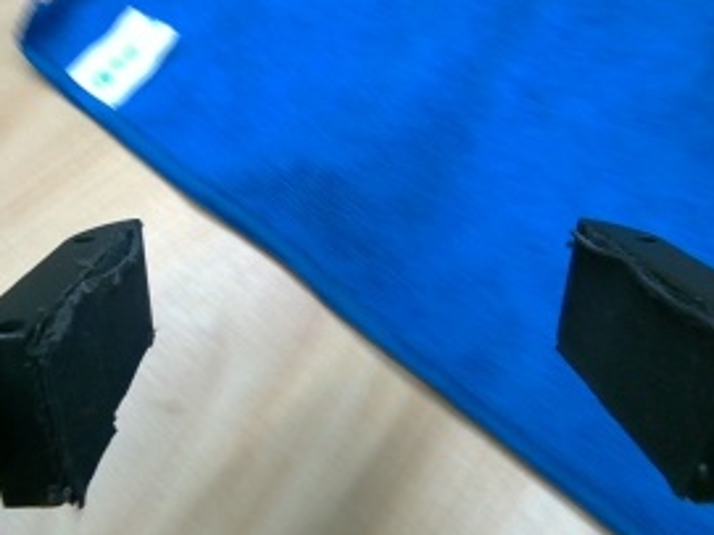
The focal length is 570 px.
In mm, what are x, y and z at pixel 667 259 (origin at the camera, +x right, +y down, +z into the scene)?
(47, -1, 89)

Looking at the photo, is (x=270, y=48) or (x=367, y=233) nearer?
(x=367, y=233)

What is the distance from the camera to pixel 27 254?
5.91 inches

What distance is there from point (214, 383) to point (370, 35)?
138 millimetres

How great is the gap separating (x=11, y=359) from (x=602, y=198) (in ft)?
0.550

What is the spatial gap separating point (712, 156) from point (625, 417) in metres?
0.141

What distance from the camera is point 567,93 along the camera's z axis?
204mm

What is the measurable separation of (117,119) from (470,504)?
150 millimetres

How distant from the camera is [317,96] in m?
0.191

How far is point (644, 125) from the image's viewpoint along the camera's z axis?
0.200m

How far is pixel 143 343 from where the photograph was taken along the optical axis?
98 mm

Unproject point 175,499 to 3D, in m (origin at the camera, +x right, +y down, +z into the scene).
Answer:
(-0.041, 0.052, 0.125)

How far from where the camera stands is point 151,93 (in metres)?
0.184

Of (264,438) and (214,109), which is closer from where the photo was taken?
(264,438)

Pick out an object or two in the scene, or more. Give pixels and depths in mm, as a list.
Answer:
- cloth [496,122]: 193 mm

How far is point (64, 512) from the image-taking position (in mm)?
120

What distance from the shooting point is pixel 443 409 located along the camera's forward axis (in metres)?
0.143

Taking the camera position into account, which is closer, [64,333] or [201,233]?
[64,333]
